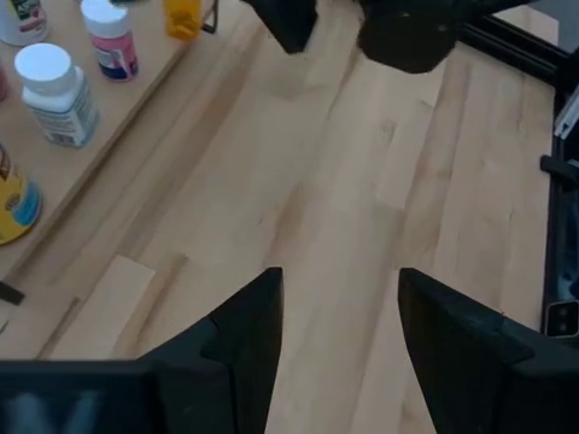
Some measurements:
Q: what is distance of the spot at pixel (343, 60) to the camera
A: ~22.3 in
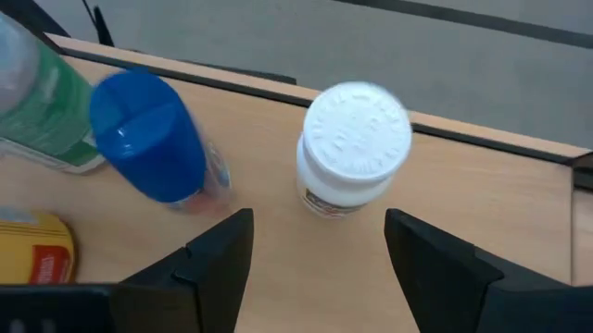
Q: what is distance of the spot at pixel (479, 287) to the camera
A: ~2.4 in
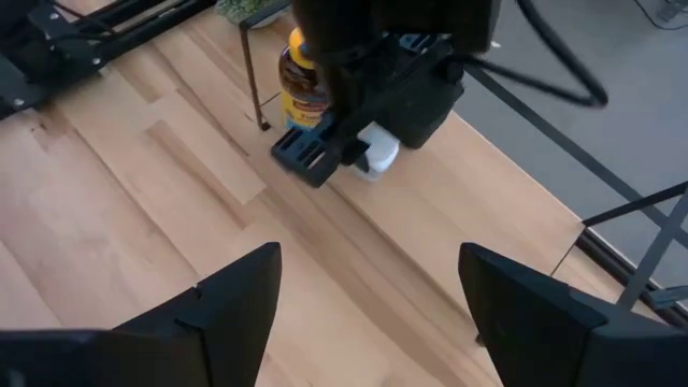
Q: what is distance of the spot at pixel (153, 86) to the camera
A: ~19.9 in
